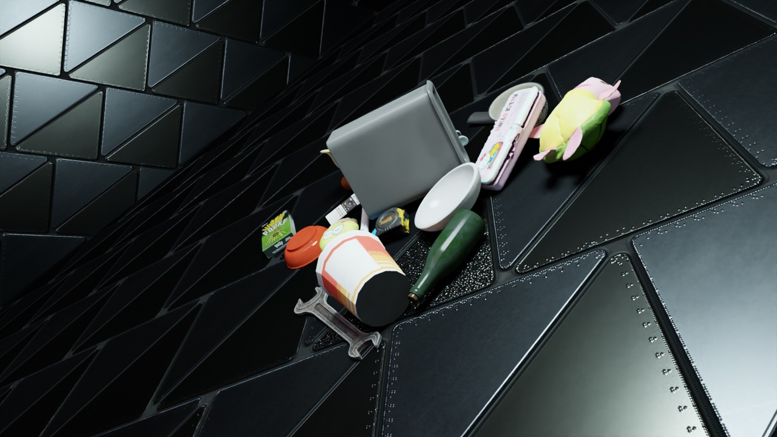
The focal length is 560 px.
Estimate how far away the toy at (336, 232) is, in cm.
114.4
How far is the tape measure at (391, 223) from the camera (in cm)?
105.8
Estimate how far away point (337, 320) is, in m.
0.924
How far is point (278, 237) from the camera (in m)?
1.342
